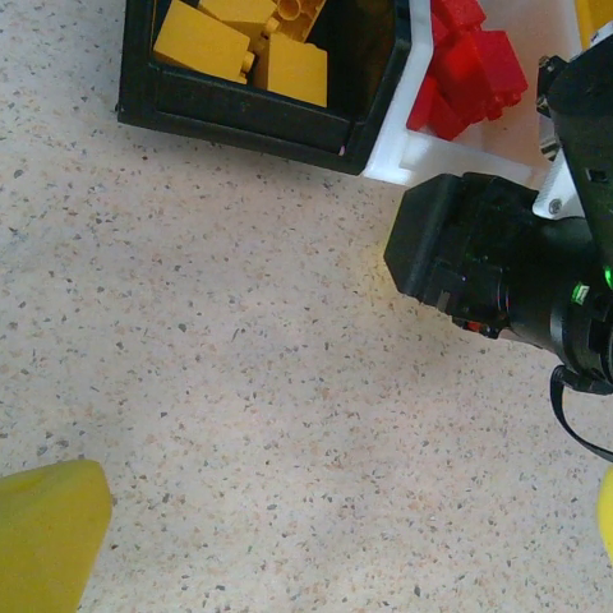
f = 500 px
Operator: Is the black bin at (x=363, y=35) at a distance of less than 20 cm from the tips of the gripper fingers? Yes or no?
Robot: no
